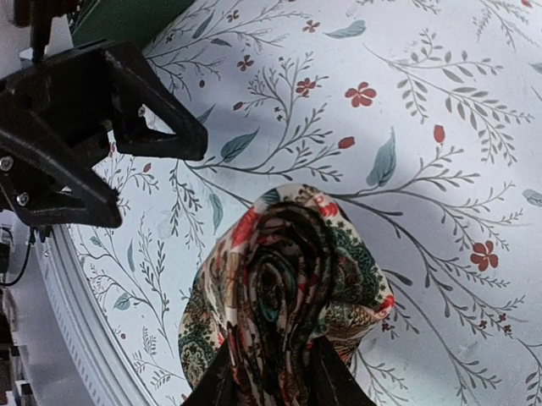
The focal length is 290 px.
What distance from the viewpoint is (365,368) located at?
0.123 m

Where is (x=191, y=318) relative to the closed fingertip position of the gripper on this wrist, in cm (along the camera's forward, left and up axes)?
(1.1, 3.3, 0.6)

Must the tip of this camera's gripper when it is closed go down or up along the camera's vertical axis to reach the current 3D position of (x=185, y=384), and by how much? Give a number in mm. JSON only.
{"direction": "down", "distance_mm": 84}

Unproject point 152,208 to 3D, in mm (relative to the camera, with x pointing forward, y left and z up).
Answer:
(219, 97, -6)

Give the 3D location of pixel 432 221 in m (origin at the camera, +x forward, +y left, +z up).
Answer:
(0.120, -0.074, -0.009)

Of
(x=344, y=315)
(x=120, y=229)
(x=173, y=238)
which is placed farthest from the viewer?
(x=120, y=229)

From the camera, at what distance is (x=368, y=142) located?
141 mm

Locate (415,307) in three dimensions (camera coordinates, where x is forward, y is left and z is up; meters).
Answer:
(0.118, -0.067, -0.050)

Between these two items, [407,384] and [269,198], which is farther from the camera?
[407,384]

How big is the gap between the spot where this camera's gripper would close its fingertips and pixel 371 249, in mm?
68

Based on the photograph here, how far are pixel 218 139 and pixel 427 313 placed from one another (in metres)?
0.165

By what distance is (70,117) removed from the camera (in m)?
0.124

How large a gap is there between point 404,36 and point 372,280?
0.458 ft

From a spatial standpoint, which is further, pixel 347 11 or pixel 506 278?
pixel 347 11

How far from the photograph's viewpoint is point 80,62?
0.367ft

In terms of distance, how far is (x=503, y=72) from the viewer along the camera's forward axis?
4.21 inches

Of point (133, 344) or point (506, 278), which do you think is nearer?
point (506, 278)

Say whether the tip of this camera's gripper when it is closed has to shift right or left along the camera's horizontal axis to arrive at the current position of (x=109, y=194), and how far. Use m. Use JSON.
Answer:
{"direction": "left", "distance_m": 0.054}

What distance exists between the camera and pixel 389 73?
0.140 m

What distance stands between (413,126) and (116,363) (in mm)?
312

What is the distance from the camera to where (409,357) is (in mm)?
114

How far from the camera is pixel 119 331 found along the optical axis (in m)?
0.225

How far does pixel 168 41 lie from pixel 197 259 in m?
0.223

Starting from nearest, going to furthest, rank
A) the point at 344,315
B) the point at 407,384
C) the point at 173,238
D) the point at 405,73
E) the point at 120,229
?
the point at 344,315 < the point at 407,384 < the point at 405,73 < the point at 173,238 < the point at 120,229

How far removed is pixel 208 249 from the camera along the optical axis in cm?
18.3

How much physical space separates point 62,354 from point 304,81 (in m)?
0.453

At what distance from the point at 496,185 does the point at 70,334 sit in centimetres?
44.1
